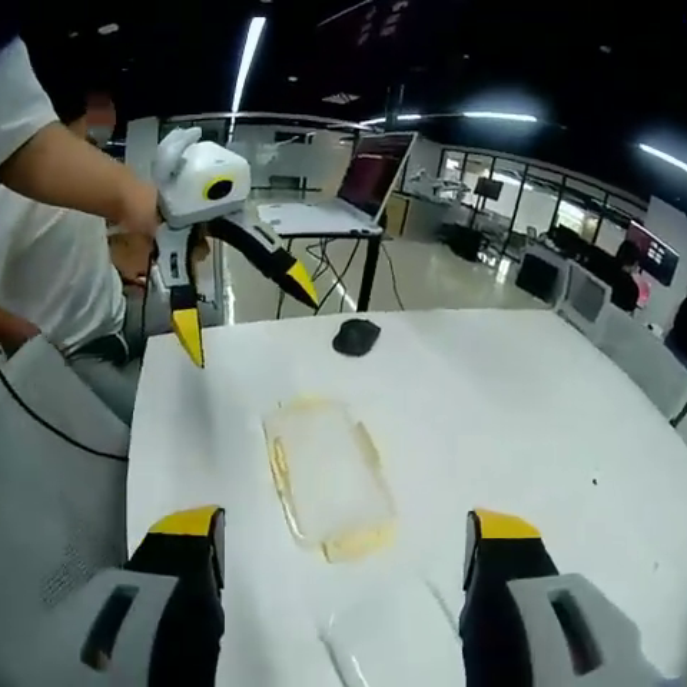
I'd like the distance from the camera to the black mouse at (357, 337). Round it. 0.49 m
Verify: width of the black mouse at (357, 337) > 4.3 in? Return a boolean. False
